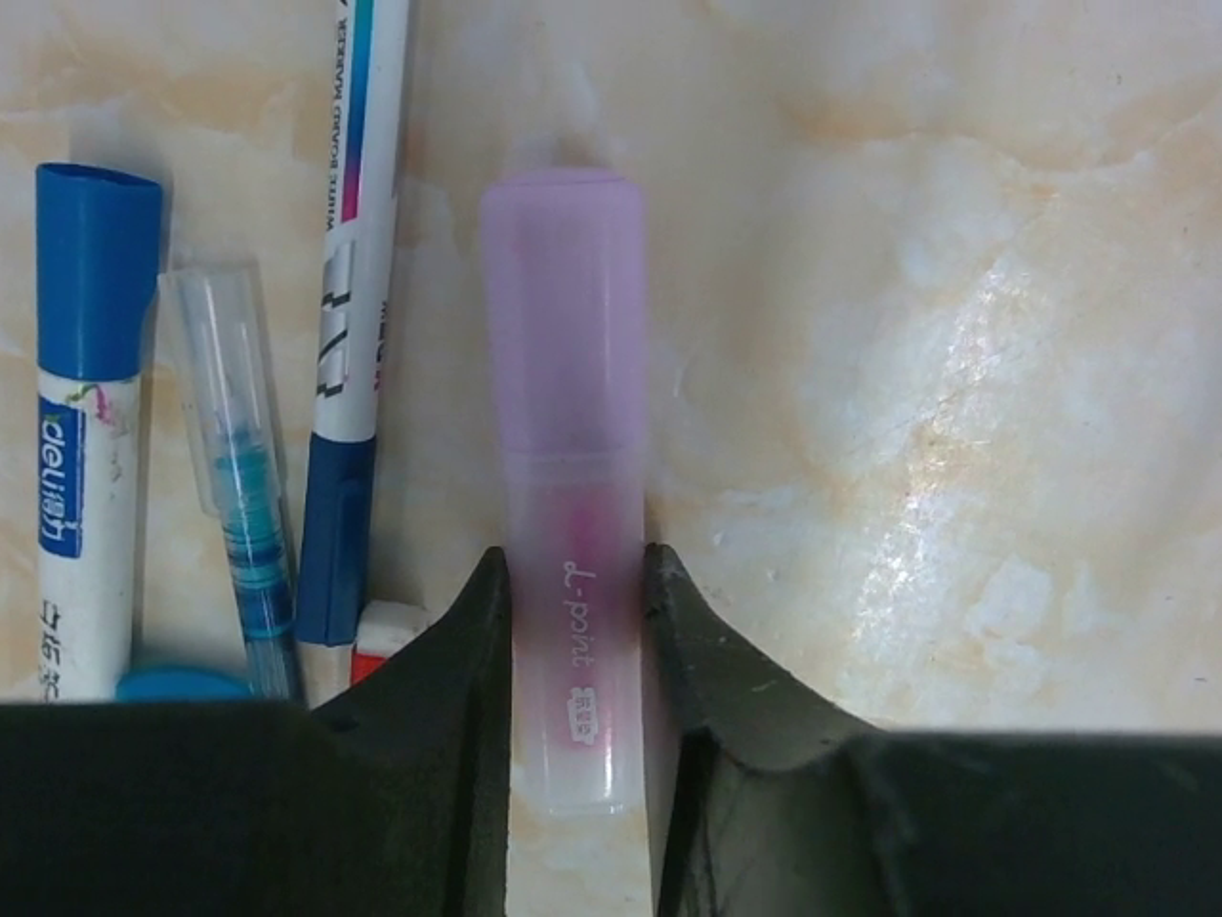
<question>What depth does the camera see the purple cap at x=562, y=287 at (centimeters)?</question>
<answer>11.6cm</answer>
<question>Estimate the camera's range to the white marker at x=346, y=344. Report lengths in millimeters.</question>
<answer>129mm</answer>
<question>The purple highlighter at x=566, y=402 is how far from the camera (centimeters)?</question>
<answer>12.3cm</answer>
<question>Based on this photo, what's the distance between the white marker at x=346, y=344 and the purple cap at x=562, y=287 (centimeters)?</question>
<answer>3.7cm</answer>
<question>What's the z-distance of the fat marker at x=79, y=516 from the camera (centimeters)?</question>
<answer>13.6cm</answer>
